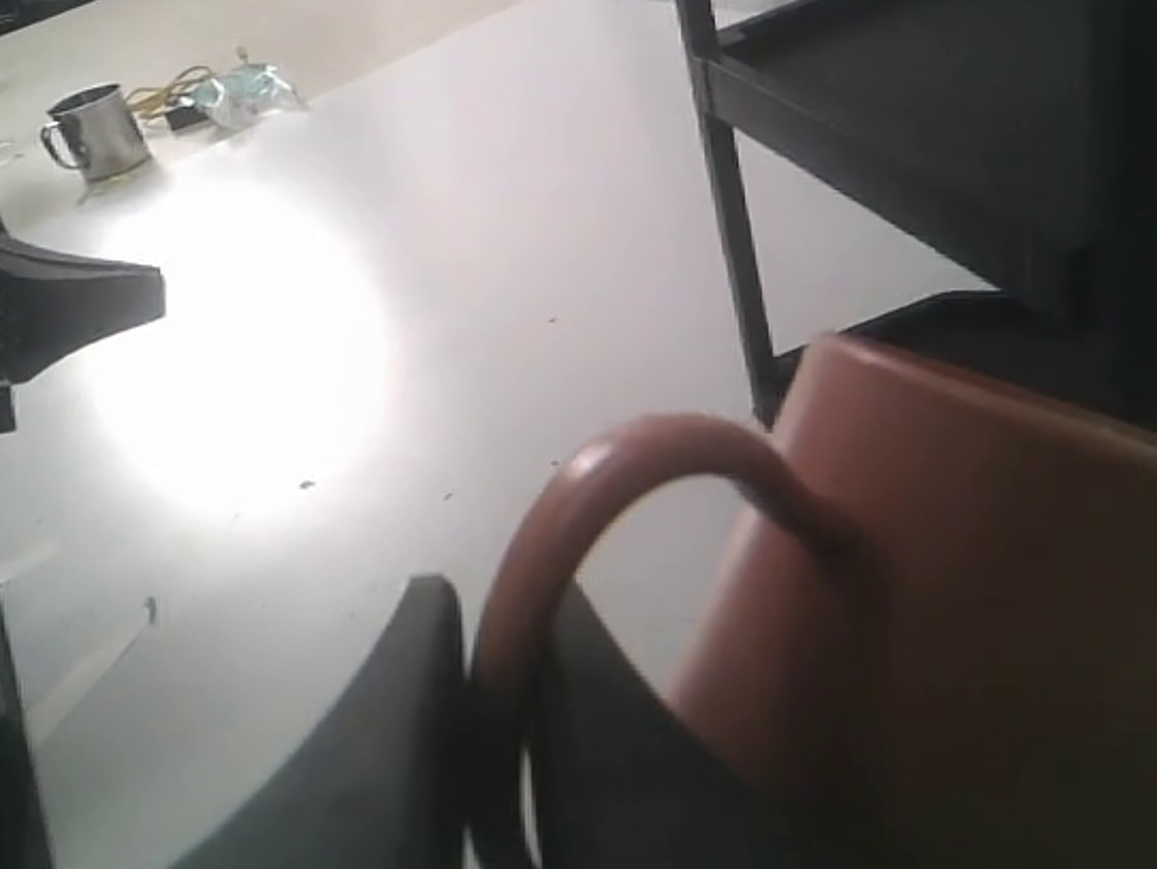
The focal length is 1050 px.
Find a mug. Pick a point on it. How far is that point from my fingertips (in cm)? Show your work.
Where the fingertips would meet: pixel (485, 679), depth ≈ 12.0 cm
Mug: pixel (97, 124), depth ≈ 118.8 cm
Forward = object depth − fingertip depth = 118.8 − 12.0 = 106.8 cm
Right of the fingertips ≈ -42.2 cm
Down from the fingertips ≈ -32.4 cm
Distance = √(forward² + right² + down²) = √(106.8² + (-42.2)² + (-32.4)²) = 119.3 cm
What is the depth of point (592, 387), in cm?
57.9
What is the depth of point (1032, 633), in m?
0.10
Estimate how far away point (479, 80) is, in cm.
114.5
